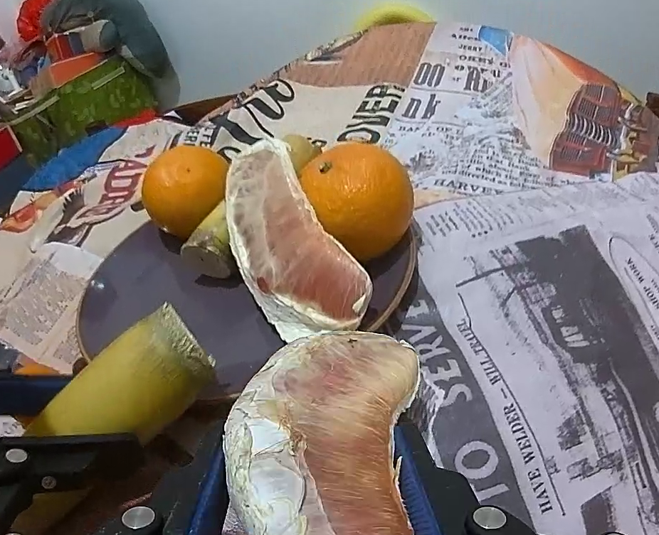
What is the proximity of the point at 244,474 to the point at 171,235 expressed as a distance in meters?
0.225

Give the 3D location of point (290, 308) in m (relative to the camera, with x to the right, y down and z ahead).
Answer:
(-0.018, 0.019, 0.200)

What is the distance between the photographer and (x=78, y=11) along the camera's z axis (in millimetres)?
1279

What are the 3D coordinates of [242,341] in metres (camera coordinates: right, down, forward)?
(-0.043, 0.036, 0.210)

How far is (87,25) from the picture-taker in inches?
51.73

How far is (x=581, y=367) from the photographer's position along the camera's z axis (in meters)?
0.167

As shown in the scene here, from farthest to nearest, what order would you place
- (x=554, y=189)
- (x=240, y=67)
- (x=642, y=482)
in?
(x=240, y=67), (x=554, y=189), (x=642, y=482)

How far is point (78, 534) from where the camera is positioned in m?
0.134

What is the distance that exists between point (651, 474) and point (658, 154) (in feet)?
1.149

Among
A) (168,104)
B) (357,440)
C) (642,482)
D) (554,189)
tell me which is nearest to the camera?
(357,440)

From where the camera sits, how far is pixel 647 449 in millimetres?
138

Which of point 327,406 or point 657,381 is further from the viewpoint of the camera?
point 657,381

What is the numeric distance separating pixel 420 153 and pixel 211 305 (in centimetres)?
22.4

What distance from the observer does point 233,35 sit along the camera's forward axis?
143.2cm

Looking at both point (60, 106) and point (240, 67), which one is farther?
point (240, 67)

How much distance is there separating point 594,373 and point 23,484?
218 millimetres

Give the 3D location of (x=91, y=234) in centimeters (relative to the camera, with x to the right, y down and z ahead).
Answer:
(-18.7, -3.1, 31.3)

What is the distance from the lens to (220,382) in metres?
0.178

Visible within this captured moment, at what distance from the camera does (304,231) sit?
201mm

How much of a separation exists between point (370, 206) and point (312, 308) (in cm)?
5.6

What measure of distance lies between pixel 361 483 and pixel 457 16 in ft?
4.754

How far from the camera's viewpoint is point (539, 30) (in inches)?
44.27

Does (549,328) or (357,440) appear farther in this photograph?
(549,328)
